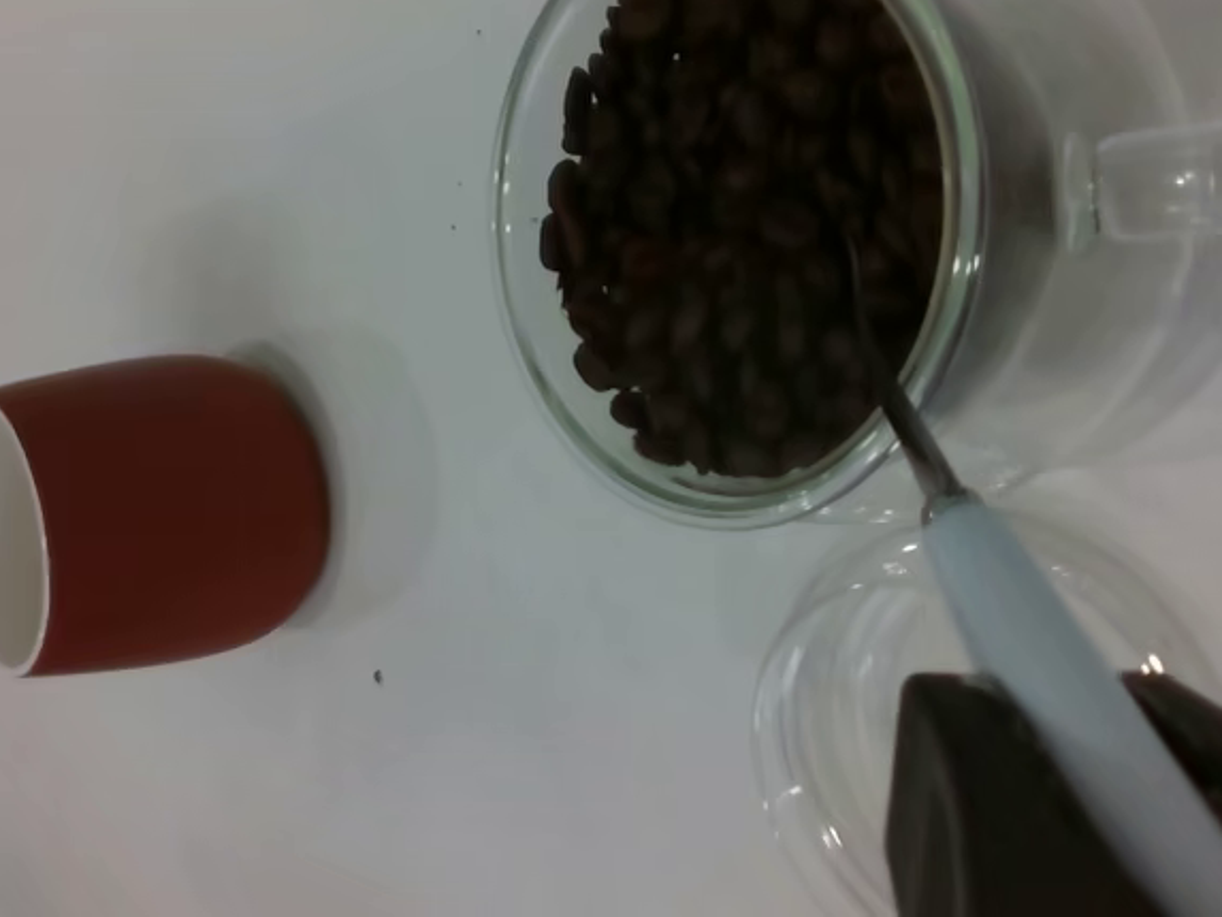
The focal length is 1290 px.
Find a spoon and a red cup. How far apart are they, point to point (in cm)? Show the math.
Spoon: at (1020, 630), depth ≈ 11.6 cm
Red cup: at (139, 512), depth ≈ 35.0 cm
Offset across the image ≈ 14.8 cm
Depth offset = 35.0 − 11.6 = 23.4 cm
Total distance = √(offset across the image² + depth offset²) = √(14.8² + 23.4²) = 27.7 cm
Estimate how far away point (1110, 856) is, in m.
0.093
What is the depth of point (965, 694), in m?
0.118
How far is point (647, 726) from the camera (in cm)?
31.0
